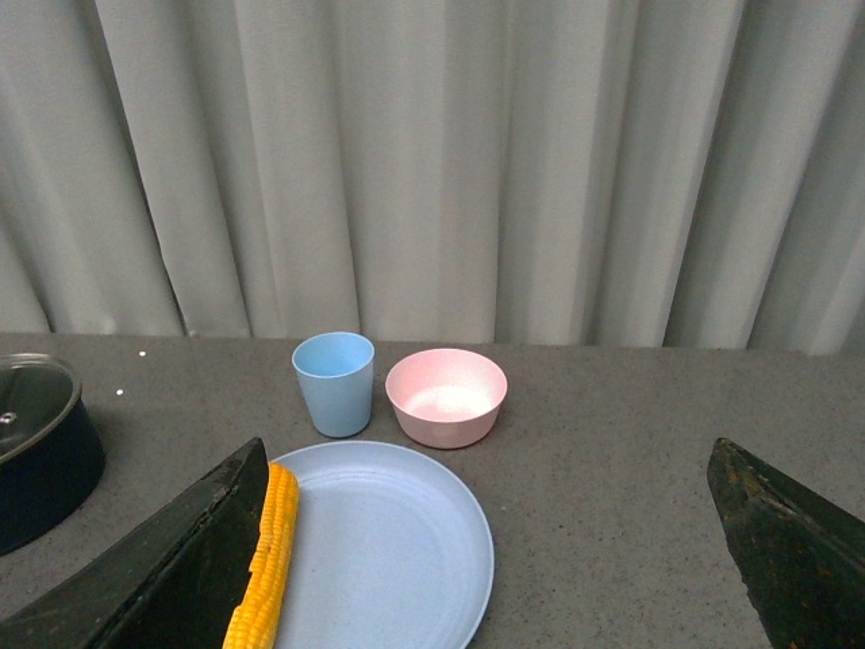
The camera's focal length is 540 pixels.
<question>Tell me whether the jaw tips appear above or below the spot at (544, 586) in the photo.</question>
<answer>The jaw tips appear above the spot at (544, 586) in the photo.</answer>
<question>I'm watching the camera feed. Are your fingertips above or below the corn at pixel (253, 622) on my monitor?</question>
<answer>The fingertips appear above the corn at pixel (253, 622) in the photo.</answer>
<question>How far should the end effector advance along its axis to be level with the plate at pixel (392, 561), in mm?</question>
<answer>187 mm or so.</answer>
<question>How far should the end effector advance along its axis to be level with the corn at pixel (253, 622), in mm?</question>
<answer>115 mm or so.</answer>
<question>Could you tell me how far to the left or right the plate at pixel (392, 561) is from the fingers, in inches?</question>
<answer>From here, 1.5 in left.</answer>
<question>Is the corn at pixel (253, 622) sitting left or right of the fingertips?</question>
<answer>Left for the corn at pixel (253, 622).</answer>
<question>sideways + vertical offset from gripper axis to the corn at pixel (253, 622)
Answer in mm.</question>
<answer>It's 117 mm left and 244 mm down in the gripper's frame.</answer>
